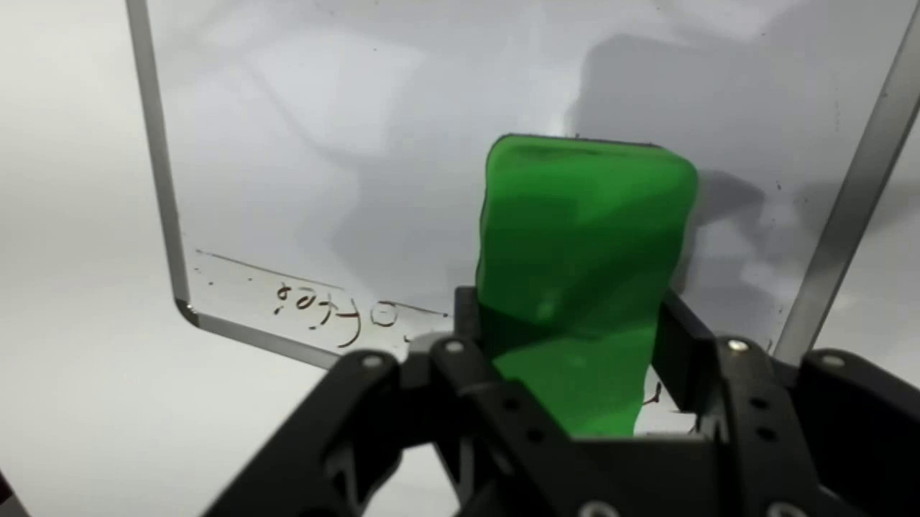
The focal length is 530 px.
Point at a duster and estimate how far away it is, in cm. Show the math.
Location: (585, 215)
Opposite edges: (476, 276), (662, 296)
Span in pixels = sqrt((662 - 476)**2 + (296 - 276)**2) = 187 px
Real span ~ 5.3 cm
Depth = focal length * real span / span in pixels = 530 * 5.3 / 187 = 15.0 cm
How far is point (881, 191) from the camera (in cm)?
20.5
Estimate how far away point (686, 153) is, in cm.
22.3
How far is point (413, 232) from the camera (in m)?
0.279
